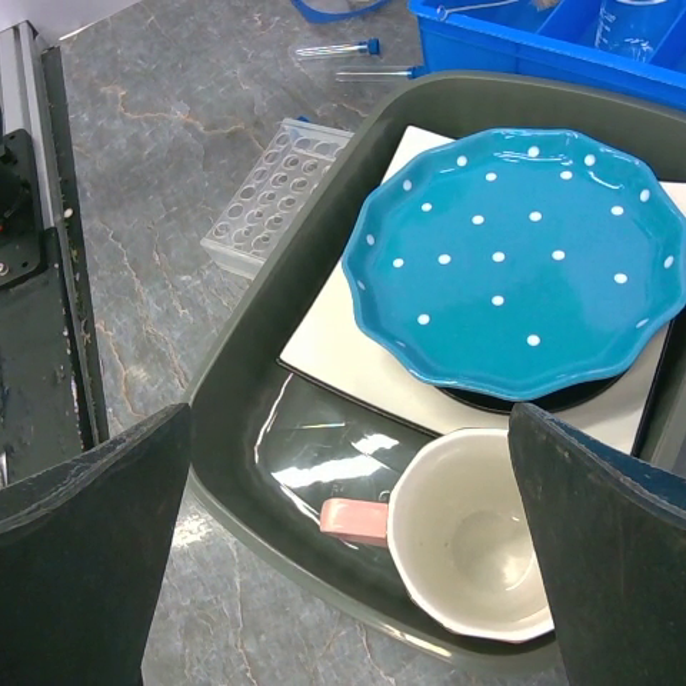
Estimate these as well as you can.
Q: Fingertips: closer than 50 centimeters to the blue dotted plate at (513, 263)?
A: yes
